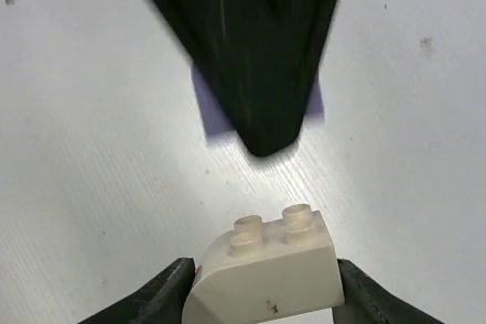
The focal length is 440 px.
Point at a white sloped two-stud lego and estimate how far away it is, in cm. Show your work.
Location: (267, 270)
Opposite edges: (196, 281), (333, 251)
Size in the image = √((333 - 196)² + (281 - 251)²) = 140 px
Physical size ≈ 3.9 cm
Distance = focal length × physical size / size in the image = 440 × 3.9 / 140 = 12.3 cm
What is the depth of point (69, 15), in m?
0.352
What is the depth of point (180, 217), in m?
0.319
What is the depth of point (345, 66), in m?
0.367
